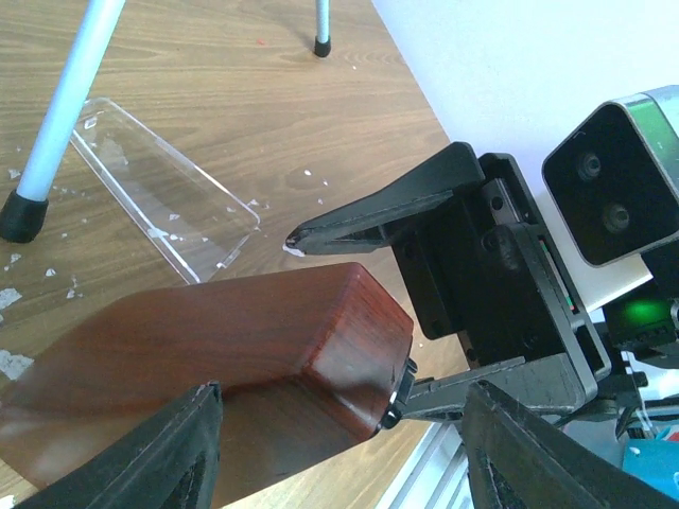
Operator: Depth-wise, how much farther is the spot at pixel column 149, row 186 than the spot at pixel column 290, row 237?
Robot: by 14.5 cm
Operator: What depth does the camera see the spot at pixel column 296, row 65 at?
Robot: 46.4 cm from the camera.
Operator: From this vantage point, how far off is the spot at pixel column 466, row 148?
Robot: It's 16.4 cm away.
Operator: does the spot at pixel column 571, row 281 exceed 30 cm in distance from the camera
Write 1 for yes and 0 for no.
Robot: 0
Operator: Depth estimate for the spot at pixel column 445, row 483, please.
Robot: Looks like 38.1 cm.
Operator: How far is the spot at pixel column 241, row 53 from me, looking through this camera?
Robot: It's 40.8 cm away.
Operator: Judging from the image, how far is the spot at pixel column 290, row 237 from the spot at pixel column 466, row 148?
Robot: Best guess: 7.8 cm.
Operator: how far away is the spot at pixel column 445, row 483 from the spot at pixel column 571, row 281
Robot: I get 29.4 cm.
